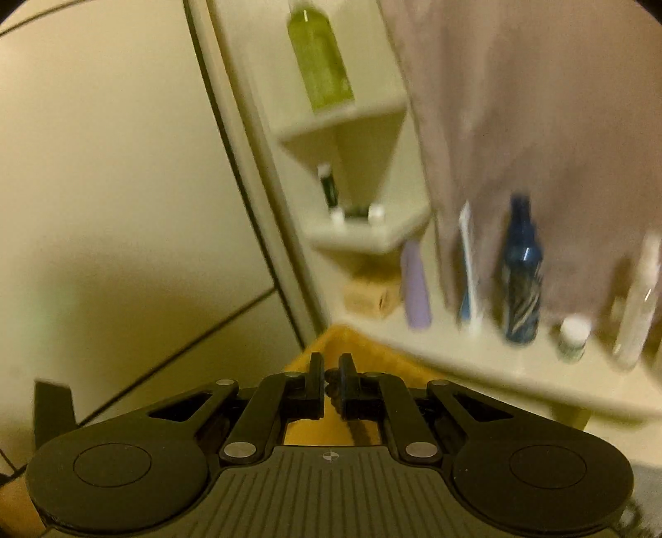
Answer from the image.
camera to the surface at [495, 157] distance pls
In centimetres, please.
23.8

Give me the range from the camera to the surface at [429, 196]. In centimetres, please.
32.4

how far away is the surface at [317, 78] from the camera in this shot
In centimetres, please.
27.9

